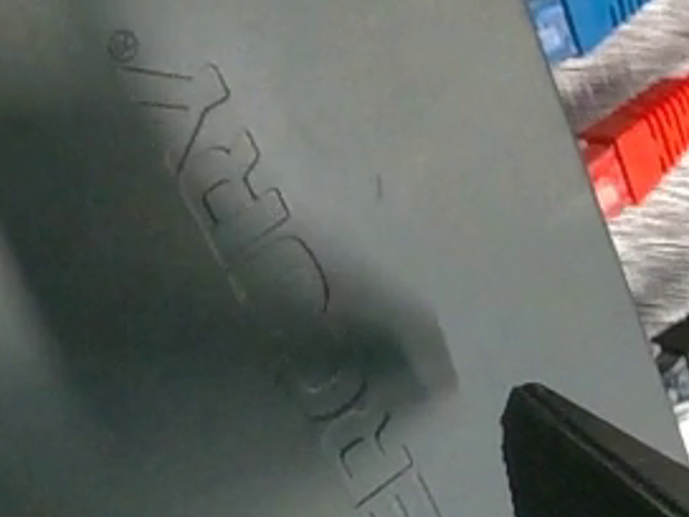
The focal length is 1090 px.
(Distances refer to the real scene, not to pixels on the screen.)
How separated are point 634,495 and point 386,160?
56 millimetres

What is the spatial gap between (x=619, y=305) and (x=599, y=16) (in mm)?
45

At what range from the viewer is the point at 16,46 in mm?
118

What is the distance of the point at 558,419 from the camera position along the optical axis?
133mm

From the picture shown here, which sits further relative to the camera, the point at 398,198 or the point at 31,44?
the point at 398,198

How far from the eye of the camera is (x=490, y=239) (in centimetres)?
15.7

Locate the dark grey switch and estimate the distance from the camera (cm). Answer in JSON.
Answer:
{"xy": [206, 300], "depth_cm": 13.7}

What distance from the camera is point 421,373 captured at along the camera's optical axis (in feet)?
0.512

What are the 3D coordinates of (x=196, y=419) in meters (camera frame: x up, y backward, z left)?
(-0.021, -0.140, 0.020)

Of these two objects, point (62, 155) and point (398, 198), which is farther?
point (398, 198)

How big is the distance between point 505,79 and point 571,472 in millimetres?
55

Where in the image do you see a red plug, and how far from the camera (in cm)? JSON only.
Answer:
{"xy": [654, 130], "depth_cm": 18.6}

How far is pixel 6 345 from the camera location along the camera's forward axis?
125mm

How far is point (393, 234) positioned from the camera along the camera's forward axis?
0.149 m

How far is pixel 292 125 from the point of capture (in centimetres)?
13.7

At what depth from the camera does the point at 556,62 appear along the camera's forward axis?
175 mm

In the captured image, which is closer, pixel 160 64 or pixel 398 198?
pixel 160 64

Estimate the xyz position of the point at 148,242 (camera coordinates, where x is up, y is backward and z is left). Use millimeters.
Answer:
(2, -131, 24)

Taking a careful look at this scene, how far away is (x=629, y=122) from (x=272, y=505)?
0.088 m
